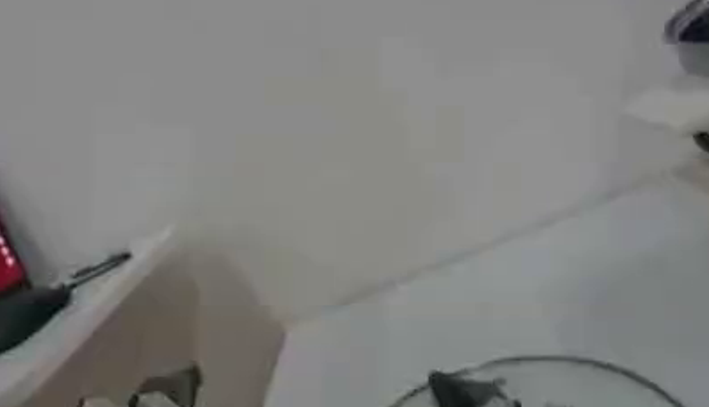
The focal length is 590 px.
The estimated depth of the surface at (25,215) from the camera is 79.7 centimetres.
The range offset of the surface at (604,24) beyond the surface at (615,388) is 22.9 centimetres.
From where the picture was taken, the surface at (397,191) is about 76.2 centimetres away.
